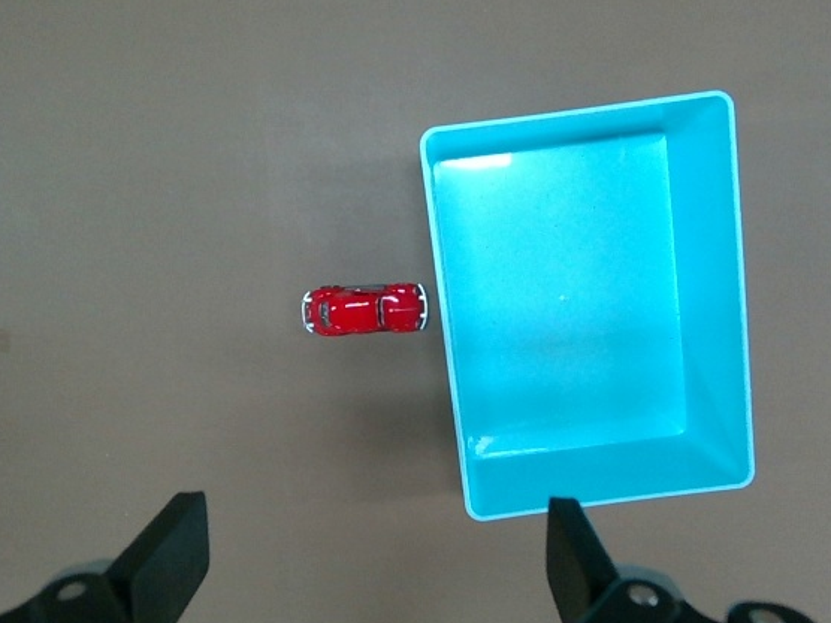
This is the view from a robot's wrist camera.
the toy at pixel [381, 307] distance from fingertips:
14.0in
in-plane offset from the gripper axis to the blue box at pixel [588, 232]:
6.8in right / 3.1in up
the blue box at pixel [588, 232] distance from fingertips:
17.3in
